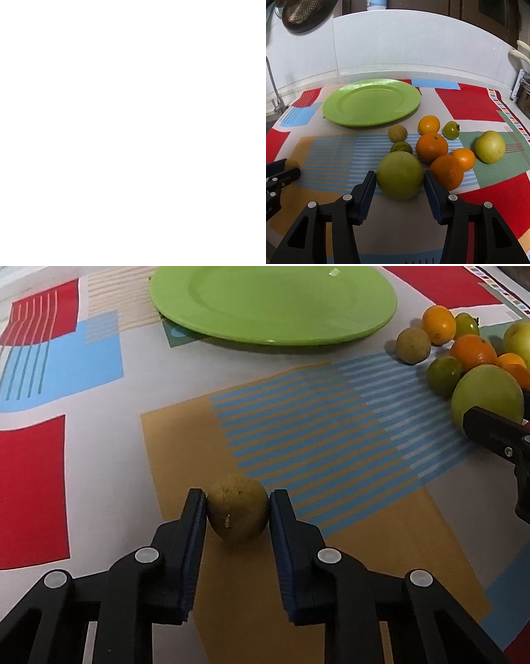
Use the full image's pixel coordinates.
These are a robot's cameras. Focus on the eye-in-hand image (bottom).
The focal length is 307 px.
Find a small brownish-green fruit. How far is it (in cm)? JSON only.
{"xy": [238, 506], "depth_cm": 10.8}
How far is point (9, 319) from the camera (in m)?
0.251
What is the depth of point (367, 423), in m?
0.164
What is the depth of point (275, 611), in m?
0.105
